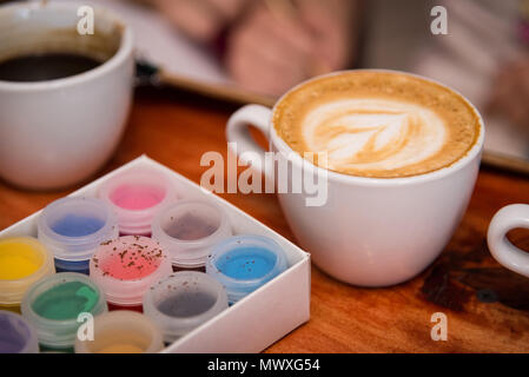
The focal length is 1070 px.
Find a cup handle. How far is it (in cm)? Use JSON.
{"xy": [244, 134], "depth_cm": 48.5}
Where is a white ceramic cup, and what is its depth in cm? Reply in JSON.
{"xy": [368, 211], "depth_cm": 41.8}
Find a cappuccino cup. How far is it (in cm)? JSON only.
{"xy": [370, 169], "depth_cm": 42.5}
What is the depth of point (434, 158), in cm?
42.9
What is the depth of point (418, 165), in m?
0.425
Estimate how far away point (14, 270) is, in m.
0.428
